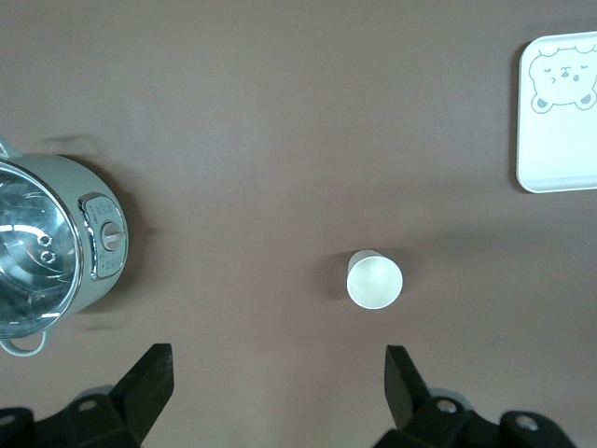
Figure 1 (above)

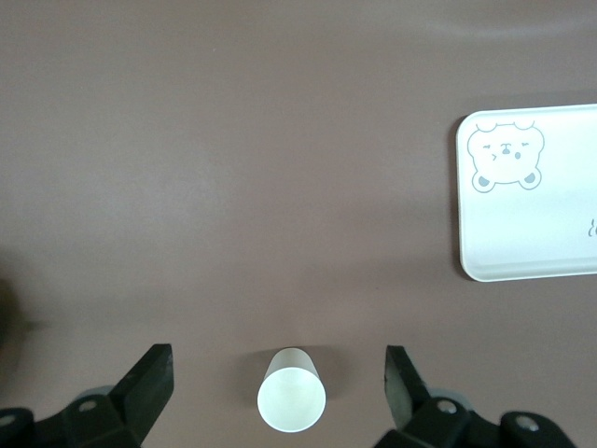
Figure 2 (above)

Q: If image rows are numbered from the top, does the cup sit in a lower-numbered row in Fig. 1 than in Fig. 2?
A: yes
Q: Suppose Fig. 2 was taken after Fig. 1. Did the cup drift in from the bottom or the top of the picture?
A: the top
